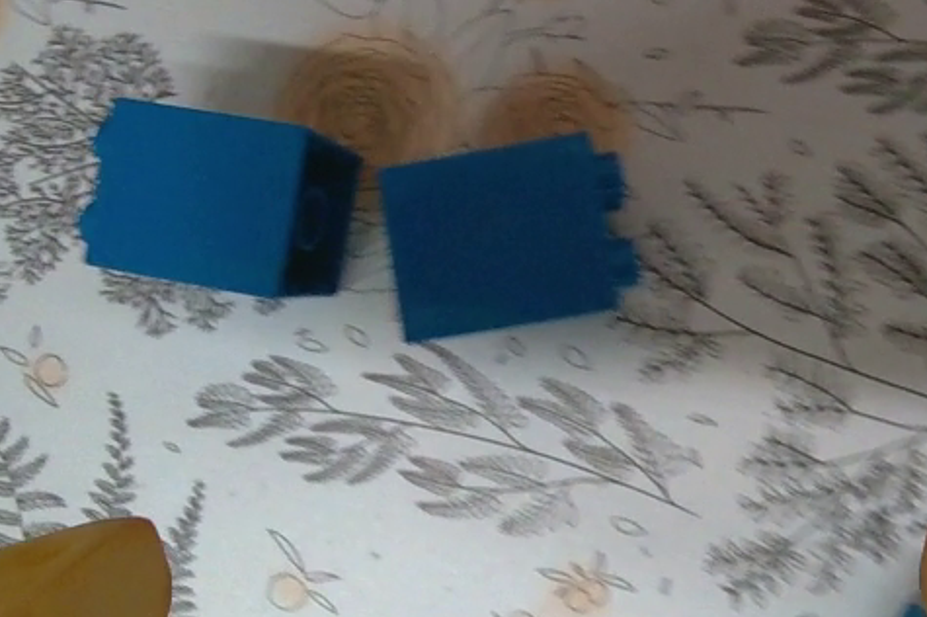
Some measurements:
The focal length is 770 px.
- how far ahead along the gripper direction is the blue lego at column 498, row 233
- 2.1 in in the pointing direction.
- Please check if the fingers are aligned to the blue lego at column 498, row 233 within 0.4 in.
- nope
